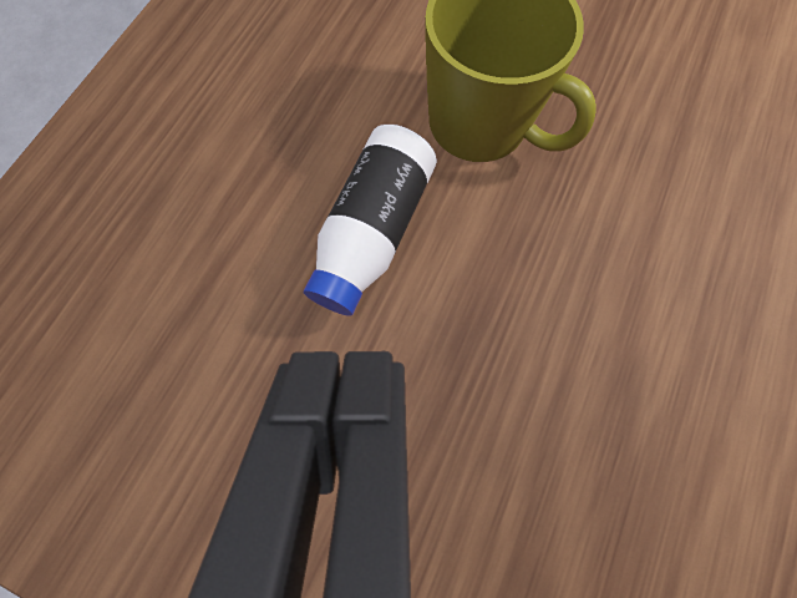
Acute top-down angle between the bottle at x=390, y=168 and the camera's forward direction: 22 deg
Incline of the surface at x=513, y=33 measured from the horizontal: 84 deg
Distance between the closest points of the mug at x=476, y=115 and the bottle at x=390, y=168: 0.9 inches
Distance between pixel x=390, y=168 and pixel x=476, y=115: 2.3 inches
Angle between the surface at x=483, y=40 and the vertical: 6 deg
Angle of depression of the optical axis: 73 deg
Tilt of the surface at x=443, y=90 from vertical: 5 deg
